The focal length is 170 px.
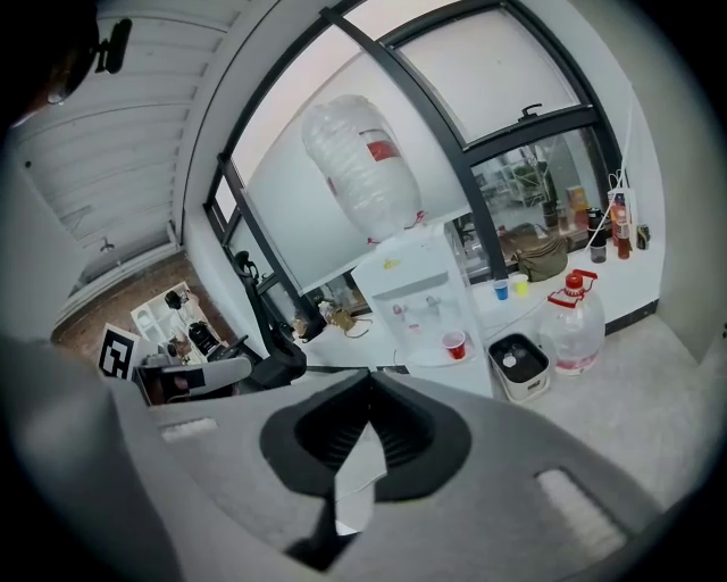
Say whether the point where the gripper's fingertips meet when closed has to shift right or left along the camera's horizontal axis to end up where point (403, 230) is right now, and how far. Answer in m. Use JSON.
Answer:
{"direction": "right", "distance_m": 0.119}

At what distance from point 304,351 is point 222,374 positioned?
1590 millimetres

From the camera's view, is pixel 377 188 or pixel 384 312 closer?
pixel 377 188

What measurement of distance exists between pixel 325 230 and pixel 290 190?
45.8 cm

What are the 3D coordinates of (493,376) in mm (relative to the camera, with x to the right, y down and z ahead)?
(561, 393, 605)

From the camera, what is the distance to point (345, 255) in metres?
1.280

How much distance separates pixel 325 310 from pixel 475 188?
1414mm

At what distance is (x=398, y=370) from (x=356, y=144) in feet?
4.029

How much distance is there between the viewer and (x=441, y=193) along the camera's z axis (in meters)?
0.799

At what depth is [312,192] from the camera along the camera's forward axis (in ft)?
3.729

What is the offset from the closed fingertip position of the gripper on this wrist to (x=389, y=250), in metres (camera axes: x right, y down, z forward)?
(0.068, -0.153, 0.348)

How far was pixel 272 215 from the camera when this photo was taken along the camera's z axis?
142.2 cm

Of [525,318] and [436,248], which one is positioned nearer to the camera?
[436,248]

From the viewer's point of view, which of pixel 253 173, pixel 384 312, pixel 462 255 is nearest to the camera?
pixel 384 312

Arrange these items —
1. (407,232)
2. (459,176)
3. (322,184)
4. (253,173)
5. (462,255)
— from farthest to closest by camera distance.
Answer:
(253,173), (322,184), (462,255), (459,176), (407,232)

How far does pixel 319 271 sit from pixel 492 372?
1.388 meters

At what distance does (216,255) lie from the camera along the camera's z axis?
187.1 cm

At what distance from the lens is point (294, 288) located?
5.506ft

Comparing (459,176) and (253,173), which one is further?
(253,173)

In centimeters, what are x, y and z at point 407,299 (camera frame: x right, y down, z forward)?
(13.0, 3.7, 53.3)

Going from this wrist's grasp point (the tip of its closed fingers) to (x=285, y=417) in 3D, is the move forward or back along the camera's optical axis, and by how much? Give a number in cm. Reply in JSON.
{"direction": "back", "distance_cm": 5.9}

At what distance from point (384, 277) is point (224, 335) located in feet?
11.007

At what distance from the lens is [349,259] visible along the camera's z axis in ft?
4.224

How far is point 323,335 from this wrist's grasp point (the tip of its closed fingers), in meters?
1.458

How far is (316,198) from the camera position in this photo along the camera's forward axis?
1150 mm

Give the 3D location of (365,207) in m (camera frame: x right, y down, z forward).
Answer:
(-0.003, -0.231, 0.466)

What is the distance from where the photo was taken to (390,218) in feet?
1.550
